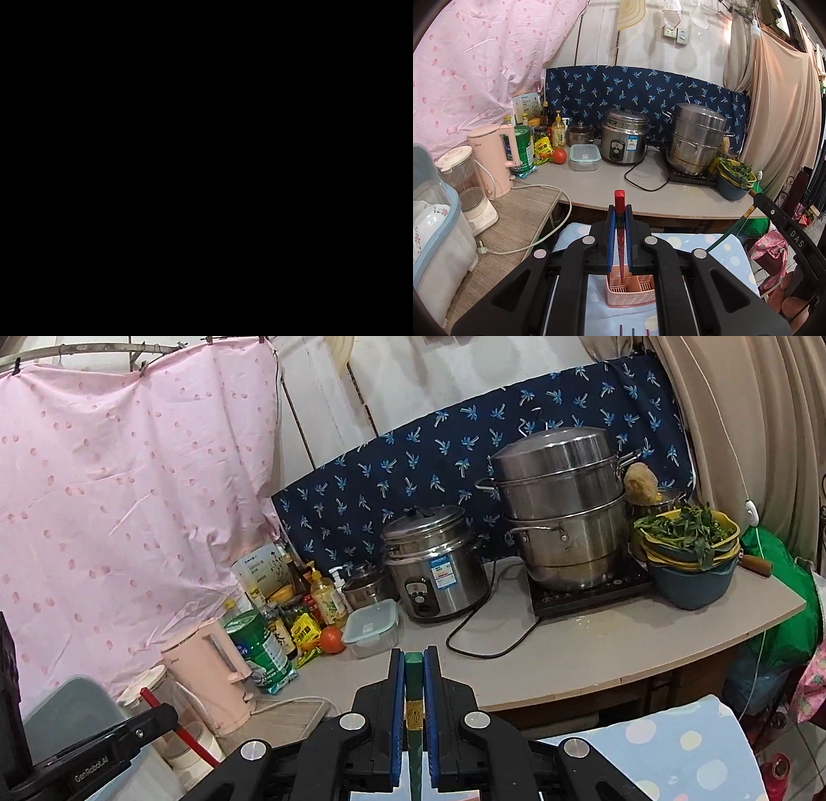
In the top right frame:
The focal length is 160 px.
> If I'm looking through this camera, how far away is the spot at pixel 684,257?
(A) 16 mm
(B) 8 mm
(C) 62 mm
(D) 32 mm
(C)
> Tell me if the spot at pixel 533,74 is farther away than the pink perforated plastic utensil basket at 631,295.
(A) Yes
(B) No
(A)
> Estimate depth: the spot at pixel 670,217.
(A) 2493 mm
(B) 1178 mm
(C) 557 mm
(C)
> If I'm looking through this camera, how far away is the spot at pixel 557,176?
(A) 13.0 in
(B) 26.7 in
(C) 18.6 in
(B)
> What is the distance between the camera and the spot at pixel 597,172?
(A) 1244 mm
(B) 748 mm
(B)
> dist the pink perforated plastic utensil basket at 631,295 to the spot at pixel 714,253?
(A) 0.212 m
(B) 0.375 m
(B)
